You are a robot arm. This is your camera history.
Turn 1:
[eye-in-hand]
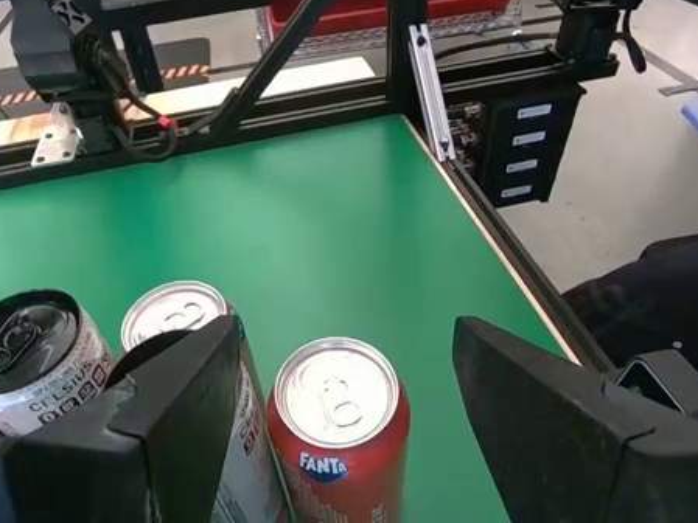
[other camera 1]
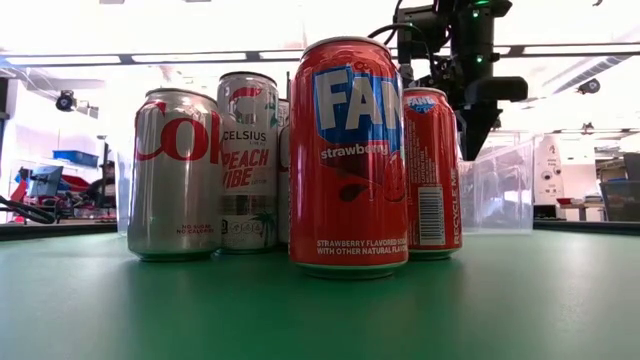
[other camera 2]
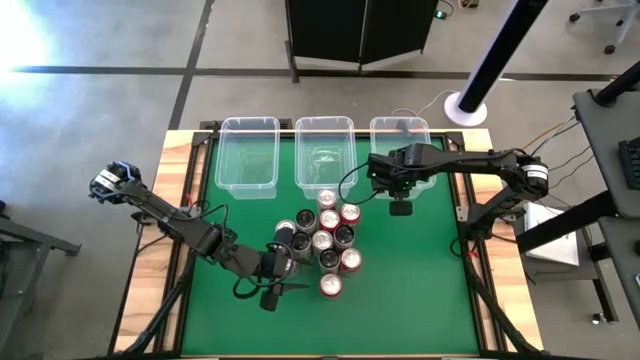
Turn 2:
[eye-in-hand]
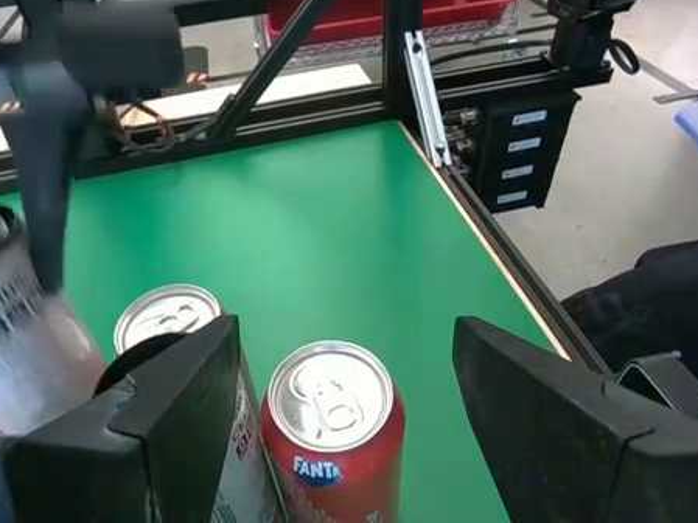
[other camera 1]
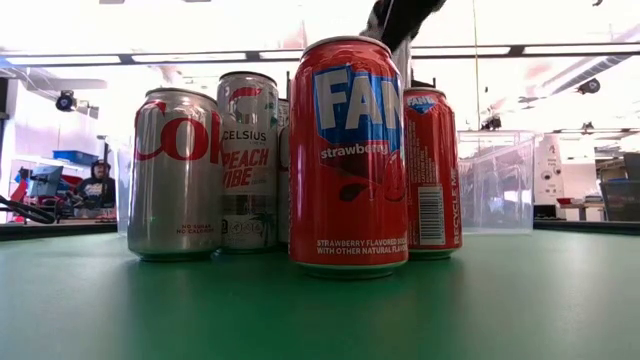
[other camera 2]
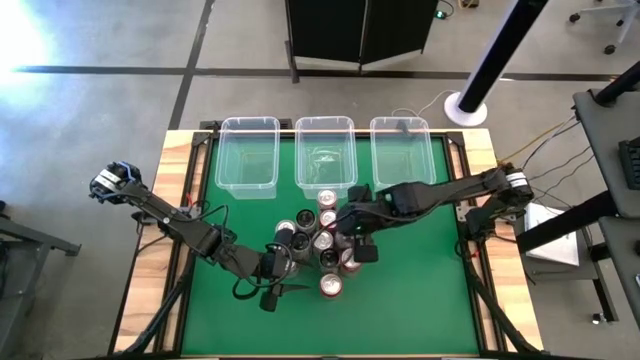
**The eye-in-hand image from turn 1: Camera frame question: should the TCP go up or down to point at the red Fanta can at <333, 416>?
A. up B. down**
B

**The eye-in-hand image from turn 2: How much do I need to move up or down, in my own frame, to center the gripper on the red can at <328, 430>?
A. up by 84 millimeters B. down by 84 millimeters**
B

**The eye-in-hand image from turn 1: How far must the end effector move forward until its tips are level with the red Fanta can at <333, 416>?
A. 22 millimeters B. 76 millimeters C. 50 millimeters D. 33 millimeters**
B

